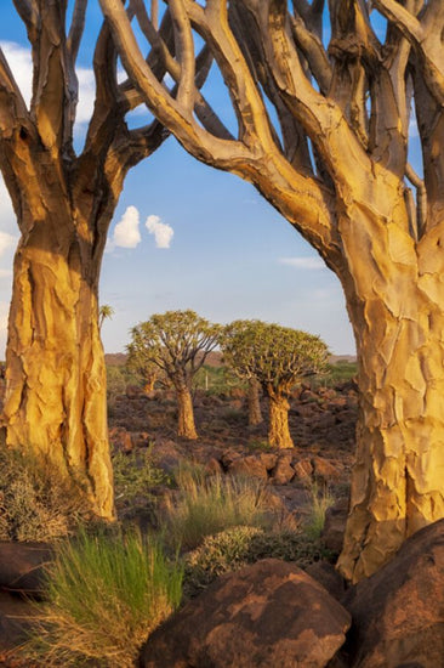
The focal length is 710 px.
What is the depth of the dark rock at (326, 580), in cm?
538.5
